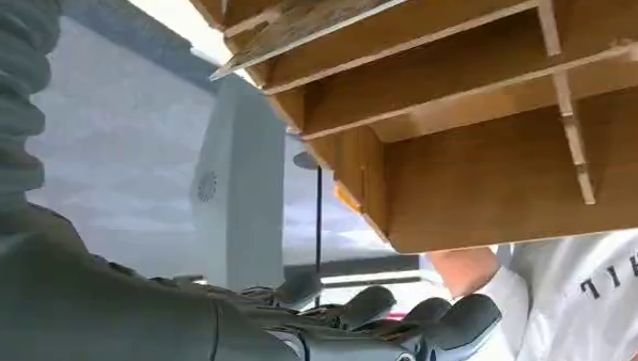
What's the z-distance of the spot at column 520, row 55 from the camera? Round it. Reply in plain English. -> The spot at column 520, row 55 is at a depth of 14 cm.
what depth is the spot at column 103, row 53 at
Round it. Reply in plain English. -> The spot at column 103, row 53 has a depth from the camera of 154 cm.
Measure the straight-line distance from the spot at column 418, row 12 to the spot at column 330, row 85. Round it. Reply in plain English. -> From the spot at column 418, row 12 to the spot at column 330, row 85 it is 6 cm.
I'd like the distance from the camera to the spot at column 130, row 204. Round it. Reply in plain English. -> The estimated depth of the spot at column 130, row 204 from the camera is 309 cm.
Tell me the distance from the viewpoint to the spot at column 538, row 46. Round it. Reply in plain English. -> The spot at column 538, row 46 sits 14 cm from the camera.
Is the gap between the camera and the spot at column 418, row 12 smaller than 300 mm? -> yes
